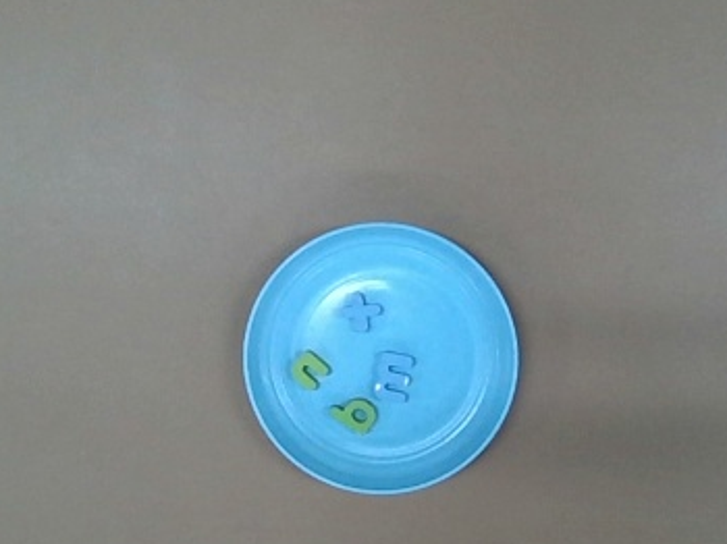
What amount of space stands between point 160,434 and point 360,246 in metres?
0.213

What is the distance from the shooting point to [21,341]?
2.044 feet

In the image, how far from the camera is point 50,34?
0.610m

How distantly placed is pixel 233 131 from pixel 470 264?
0.659 feet

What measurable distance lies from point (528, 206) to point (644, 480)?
22.9 cm

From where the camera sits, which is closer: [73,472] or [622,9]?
[622,9]

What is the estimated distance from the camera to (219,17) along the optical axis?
0.603m

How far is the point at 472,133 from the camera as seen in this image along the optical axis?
59.7 cm

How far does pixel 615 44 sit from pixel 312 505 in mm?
414

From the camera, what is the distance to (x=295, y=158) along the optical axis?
1.985 ft

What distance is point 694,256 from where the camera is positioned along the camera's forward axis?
1.943 feet

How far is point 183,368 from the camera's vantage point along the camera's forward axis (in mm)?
617

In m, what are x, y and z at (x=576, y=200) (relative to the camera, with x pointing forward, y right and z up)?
(0.595, 0.158, 0.053)

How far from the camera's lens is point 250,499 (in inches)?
24.38

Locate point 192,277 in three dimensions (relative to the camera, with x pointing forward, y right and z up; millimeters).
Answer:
(613, -128, -5)

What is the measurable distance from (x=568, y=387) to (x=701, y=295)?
12.1 cm

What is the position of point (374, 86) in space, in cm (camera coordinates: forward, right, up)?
(59.9, 0.9, 13.6)

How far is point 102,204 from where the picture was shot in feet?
2.016

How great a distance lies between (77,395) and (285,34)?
315 millimetres
